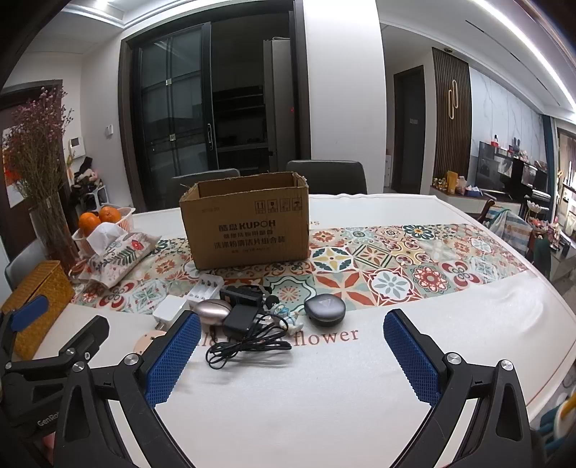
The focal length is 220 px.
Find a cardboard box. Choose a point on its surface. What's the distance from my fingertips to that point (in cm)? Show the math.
Where the fingertips would meet: at (293, 309), depth: about 12.9 cm
Cardboard box: at (251, 220), depth: about 38.0 cm
Ahead = object depth - fingertip depth = 38.0 - 12.9 = 25.1 cm
Right of the fingertips: about -7.1 cm
Down from the fingertips: about -8.5 cm
Total distance = sqrt(ahead^2 + right^2 + down^2) = sqrt(25.1^2 + (-7.1)^2 + (-8.5)^2) = 27.4 cm
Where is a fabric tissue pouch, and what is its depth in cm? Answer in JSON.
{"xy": [108, 267], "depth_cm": 35.6}
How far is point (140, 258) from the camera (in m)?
0.457
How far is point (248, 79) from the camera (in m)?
1.403
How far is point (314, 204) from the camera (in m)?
0.726
